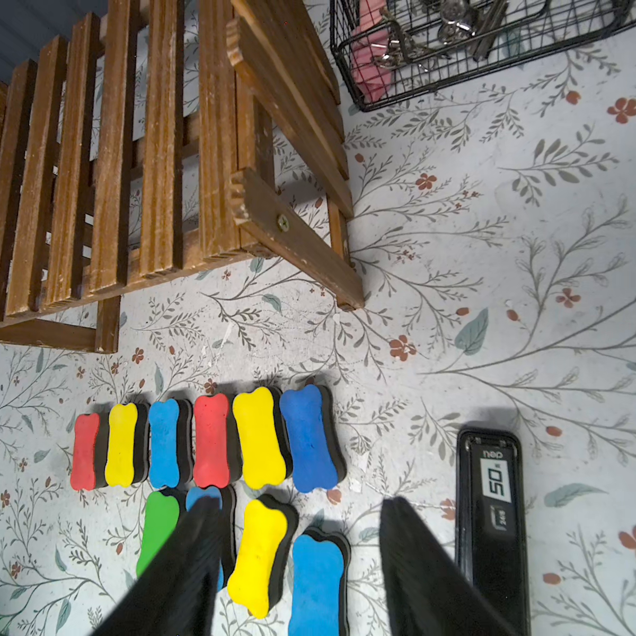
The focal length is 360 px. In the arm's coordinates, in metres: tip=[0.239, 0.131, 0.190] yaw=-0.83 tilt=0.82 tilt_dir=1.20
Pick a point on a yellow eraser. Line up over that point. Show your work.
Yellow eraser: pixel (254, 407)
Going straight down, the gripper lands at: (416, 451)
Gap right in the image ≈ -0.124 m
Gap up in the image ≈ 0.028 m
Image right, in the arm's axes = (cos(yaw), sin(yaw)) = (cos(-0.83), sin(-0.83)) = (0.675, -0.738)
Image up, in the arm's axes = (-sin(yaw), cos(yaw)) = (0.738, 0.675)
Move = gap right · image right + gap up · image up = -0.124 · (0.675, -0.738) + 0.028 · (0.738, 0.675) = (-0.063, 0.110) m
Goal = tip + move = (0.239, 0.131) + (-0.063, 0.110) = (0.176, 0.241) m
Distance to move = √((-0.063)² + 0.110²) = 0.127 m
Already lined up (within 0.02 m)? 0.127 ≥ 0.02, so no
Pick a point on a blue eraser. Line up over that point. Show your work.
Blue eraser: pixel (321, 469)
Going straight down, the gripper lands at: (416, 451)
Gap right in the image ≈ -0.065 m
Gap up in the image ≈ -0.013 m
Image right, in the arm's axes = (cos(yaw), sin(yaw)) = (cos(-0.83), sin(-0.83)) = (0.675, -0.738)
Image up, in the arm's axes = (-sin(yaw), cos(yaw)) = (0.738, 0.675)
Move = gap right · image right + gap up · image up = -0.065 · (0.675, -0.738) + (-0.013) · (0.738, 0.675) = (-0.053, 0.039) m
Goal = tip + move = (0.239, 0.131) + (-0.053, 0.039) = (0.186, 0.170) m
Distance to move = √((-0.053)² + 0.039²) = 0.066 m
Already lined up (within 0.02 m)? 0.066 ≥ 0.02, so no
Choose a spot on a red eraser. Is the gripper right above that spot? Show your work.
Red eraser: pixel (219, 453)
Going straight down, the gripper lands at: (416, 451)
Gap right in the image ≈ -0.158 m
Gap up in the image ≈ -0.007 m
Image right, in the arm's axes = (cos(yaw), sin(yaw)) = (cos(-0.83), sin(-0.83)) = (0.675, -0.738)
Image up, in the arm's axes = (-sin(yaw), cos(yaw)) = (0.738, 0.675)
Move = gap right · image right + gap up · image up = -0.158 · (0.675, -0.738) + (-0.007) · (0.738, 0.675) = (-0.112, 0.112) m
Goal = tip + move = (0.239, 0.131) + (-0.112, 0.112) = (0.127, 0.243) m
Distance to move = √((-0.112)² + 0.112²) = 0.158 m
Lined up (within 0.02 m)? 0.158 ≥ 0.02, so no
